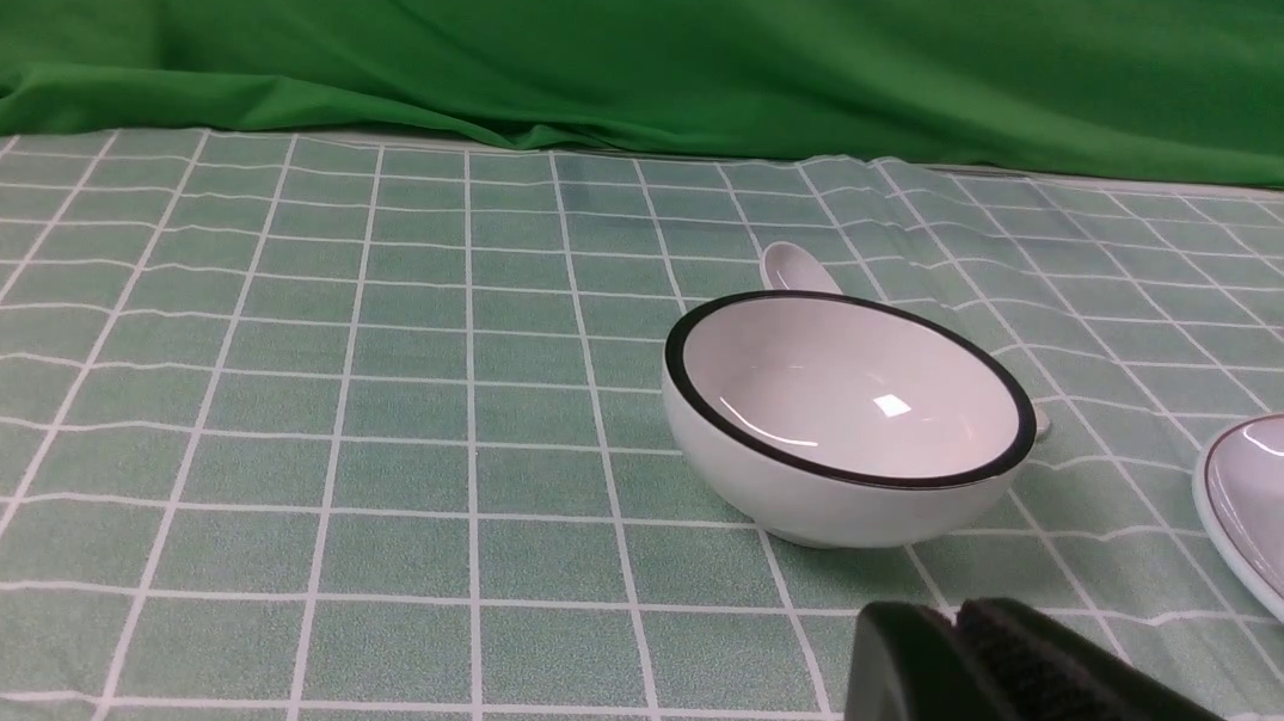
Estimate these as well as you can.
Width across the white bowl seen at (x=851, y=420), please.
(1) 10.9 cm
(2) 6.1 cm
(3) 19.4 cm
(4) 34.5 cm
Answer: (1) 10.9 cm
